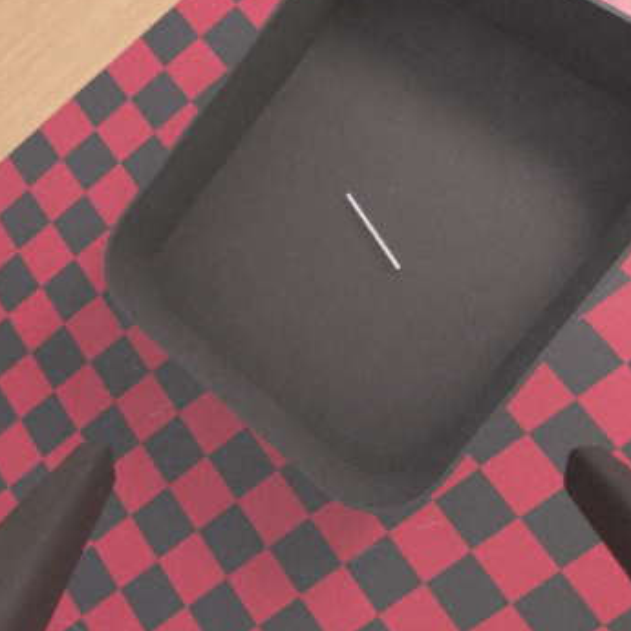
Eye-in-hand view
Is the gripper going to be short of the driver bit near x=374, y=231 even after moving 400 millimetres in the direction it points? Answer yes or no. no
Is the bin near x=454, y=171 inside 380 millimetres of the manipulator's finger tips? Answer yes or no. yes
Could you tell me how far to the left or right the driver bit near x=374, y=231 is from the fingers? Roughly 37 millimetres right for the driver bit near x=374, y=231.
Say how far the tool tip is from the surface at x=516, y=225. The gap is 213 millimetres.
